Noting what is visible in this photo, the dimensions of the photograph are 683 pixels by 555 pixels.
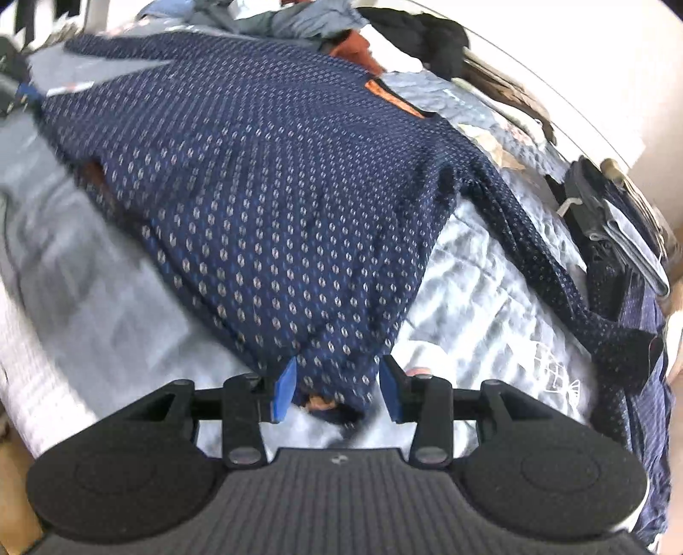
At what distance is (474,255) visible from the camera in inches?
13.57

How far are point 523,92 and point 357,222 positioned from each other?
1.429 meters

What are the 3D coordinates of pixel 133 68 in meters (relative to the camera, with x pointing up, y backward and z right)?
(0.342, -0.330, -0.319)

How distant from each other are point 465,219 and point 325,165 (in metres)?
0.201

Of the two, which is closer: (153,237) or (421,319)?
(153,237)

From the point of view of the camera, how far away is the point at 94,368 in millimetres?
139

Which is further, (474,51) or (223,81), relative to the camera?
(474,51)

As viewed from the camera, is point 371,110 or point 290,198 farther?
point 371,110

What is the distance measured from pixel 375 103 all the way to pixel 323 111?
0.152 m

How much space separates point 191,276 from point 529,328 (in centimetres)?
33.5

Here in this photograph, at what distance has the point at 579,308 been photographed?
1.077 ft

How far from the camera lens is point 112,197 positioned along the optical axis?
0.189m

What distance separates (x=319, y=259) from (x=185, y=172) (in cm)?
13.3

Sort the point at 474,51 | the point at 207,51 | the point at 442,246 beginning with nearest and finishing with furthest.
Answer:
the point at 442,246 → the point at 207,51 → the point at 474,51

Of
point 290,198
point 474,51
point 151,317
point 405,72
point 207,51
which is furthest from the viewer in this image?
point 474,51

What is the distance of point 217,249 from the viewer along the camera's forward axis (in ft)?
0.635

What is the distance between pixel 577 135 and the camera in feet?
3.879

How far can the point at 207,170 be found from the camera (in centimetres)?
23.6

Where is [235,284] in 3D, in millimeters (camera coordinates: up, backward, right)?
(2, -187, -62)

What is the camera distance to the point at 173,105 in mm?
280

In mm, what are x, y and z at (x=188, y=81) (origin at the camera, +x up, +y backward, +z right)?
(269, -318, -196)

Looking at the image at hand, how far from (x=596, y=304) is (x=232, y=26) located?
3.141 feet

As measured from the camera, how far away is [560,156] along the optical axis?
4.086 feet
